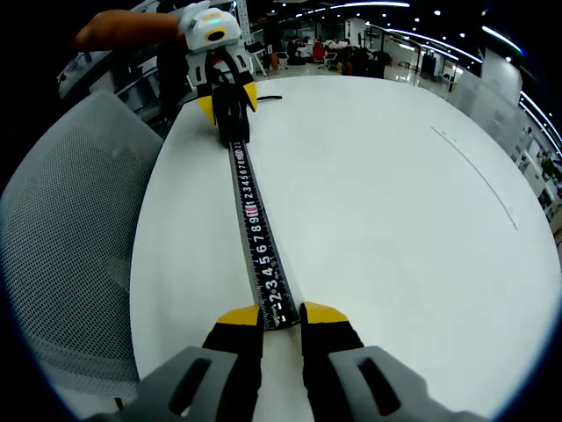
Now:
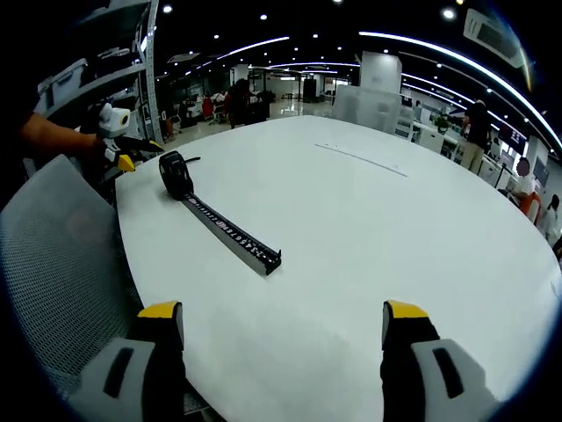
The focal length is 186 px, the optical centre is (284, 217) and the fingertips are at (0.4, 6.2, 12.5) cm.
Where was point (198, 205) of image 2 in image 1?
[241, 162]
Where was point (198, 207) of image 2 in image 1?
[238, 165]
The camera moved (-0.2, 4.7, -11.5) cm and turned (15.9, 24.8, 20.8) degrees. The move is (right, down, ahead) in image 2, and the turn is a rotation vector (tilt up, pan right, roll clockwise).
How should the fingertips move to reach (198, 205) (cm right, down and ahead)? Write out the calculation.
Match in image 1: (241, 162)
Lens distortion: too large to triangulate
Depth by eye ≈ 29.5 cm
Right of the camera ≈ -14.8 cm
Down from the camera ≈ -2.1 cm
From the fingertips = (right, down, depth) - fingertips = (-14.8, -2.1, 29.5) - (0.4, 6.2, 12.5) = (-15.2, -8.3, 17.0) cm
Is that point where the fingertips would close? no
